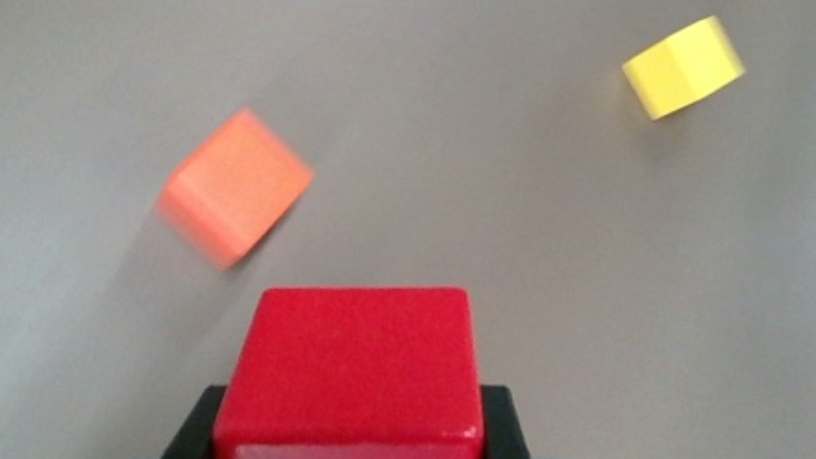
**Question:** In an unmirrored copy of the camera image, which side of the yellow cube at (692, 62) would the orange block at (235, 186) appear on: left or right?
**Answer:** Left.

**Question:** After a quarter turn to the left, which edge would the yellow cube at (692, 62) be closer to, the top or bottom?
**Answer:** Top.

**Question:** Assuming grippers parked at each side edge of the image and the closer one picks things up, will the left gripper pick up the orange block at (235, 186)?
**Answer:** Yes.

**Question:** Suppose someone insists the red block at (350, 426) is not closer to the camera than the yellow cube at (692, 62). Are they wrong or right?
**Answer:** Wrong.

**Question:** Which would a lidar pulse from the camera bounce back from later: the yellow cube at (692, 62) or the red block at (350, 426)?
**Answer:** The yellow cube.

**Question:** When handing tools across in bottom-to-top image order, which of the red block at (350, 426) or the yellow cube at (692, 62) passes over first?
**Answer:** The red block.

